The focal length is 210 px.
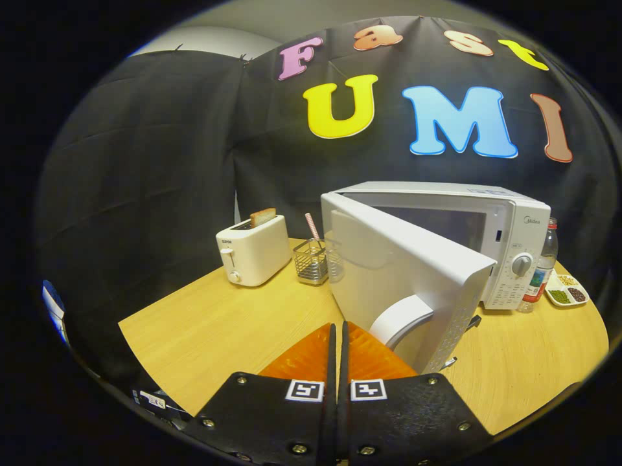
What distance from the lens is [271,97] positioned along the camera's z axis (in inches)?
30.68

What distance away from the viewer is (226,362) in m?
0.273

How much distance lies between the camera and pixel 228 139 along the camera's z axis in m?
0.902

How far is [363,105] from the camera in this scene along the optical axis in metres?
0.600

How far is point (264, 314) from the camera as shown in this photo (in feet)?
1.336

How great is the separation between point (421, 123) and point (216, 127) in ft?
2.868

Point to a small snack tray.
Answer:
(567,291)

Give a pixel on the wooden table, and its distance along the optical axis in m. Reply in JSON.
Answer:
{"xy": [213, 329], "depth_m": 0.362}

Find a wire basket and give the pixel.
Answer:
(311, 261)

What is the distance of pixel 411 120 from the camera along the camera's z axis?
529 mm

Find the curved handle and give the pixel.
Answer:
(399, 318)

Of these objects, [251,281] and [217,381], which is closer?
[217,381]

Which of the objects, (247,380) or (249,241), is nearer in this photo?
(247,380)

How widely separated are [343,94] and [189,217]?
83.5 centimetres

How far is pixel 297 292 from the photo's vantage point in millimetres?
488

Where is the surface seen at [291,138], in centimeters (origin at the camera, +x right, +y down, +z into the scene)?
(-9.0, -43.8, 78.4)

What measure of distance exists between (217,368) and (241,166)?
3.096ft

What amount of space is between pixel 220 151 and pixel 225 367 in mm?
979

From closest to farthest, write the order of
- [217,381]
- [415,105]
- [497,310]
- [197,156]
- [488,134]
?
[217,381], [497,310], [488,134], [415,105], [197,156]

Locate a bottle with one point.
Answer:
(541, 265)

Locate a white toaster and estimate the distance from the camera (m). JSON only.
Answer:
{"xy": [251, 251], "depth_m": 0.505}

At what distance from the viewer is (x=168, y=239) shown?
2.459 ft

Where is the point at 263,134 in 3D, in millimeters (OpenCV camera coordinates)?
(-228, -500, 842)
